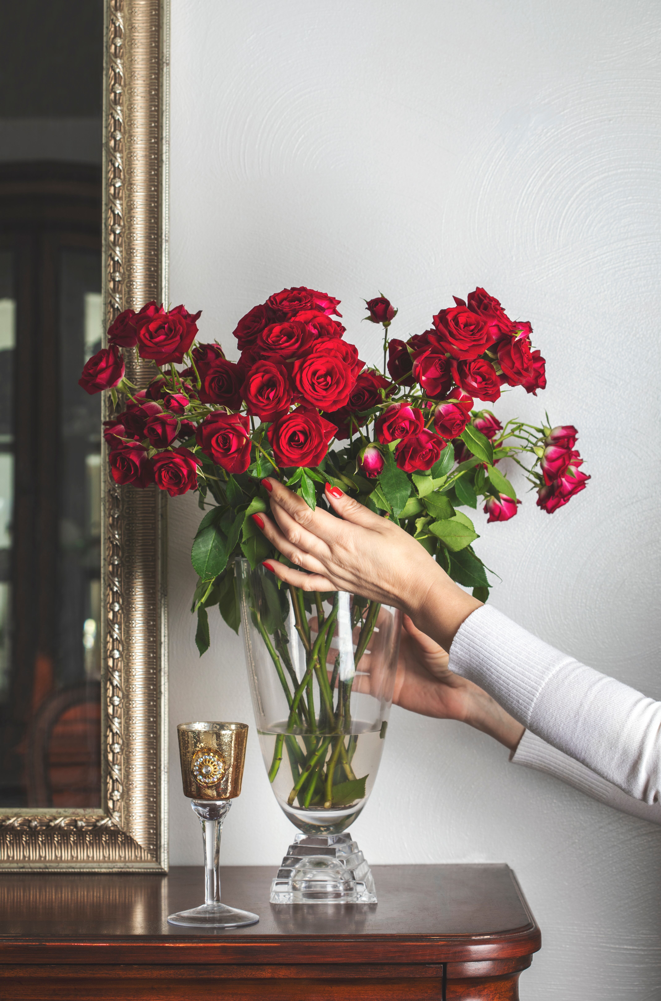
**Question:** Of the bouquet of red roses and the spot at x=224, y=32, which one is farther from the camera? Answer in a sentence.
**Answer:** The spot at x=224, y=32 is the more distant one.

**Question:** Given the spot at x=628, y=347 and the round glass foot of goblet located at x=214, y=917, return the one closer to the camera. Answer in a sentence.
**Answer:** The round glass foot of goblet located at x=214, y=917 is in front.

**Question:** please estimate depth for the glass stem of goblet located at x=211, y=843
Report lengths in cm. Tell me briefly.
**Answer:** 99.3 centimetres from the camera.

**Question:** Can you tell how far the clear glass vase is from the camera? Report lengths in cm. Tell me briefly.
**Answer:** Maybe 101.1 centimetres.

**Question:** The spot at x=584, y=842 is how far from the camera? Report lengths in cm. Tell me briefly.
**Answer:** Depth: 117.0 centimetres.

